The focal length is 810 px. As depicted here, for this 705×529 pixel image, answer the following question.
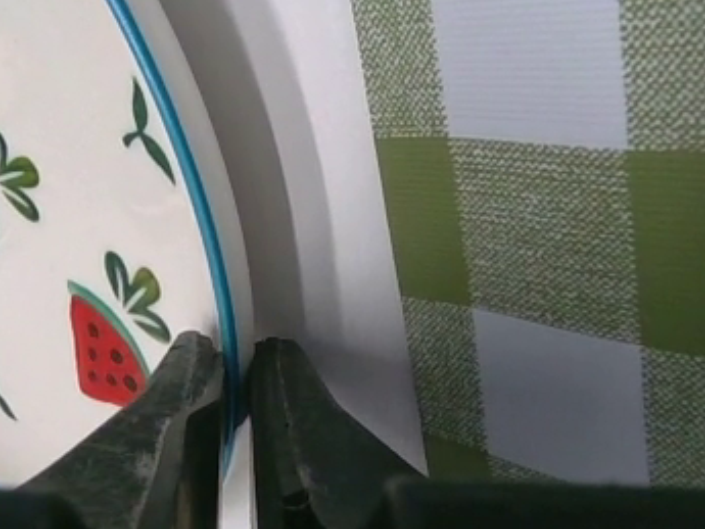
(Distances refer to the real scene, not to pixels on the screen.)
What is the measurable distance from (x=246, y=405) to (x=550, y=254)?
0.06 metres

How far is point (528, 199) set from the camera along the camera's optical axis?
103mm

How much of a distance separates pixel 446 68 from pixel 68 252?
0.11m

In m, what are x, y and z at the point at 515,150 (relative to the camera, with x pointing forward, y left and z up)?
(0.101, -0.020, 0.014)

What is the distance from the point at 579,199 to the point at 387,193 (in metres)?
0.03

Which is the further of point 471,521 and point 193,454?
point 193,454

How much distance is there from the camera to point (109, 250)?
0.531 feet

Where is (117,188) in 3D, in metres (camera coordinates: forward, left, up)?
(0.150, 0.045, 0.015)

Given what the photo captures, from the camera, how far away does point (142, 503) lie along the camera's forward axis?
0.228ft

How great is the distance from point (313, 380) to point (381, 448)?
0.03 metres

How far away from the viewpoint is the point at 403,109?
109 mm

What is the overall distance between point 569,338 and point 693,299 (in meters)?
0.02

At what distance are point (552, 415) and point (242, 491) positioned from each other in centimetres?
4.9

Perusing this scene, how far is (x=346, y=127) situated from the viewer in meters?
0.12

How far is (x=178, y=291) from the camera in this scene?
0.15 metres

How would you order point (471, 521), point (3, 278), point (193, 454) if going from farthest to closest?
1. point (3, 278)
2. point (193, 454)
3. point (471, 521)

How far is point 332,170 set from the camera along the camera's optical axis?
0.12m

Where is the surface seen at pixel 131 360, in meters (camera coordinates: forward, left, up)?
(0.177, 0.050, -0.022)

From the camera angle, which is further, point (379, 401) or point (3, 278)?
point (3, 278)

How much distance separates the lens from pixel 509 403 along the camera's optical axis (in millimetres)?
119

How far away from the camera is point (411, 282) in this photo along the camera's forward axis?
12.1cm

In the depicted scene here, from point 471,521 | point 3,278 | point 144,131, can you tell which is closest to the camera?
point 471,521

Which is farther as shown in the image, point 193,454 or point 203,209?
point 203,209
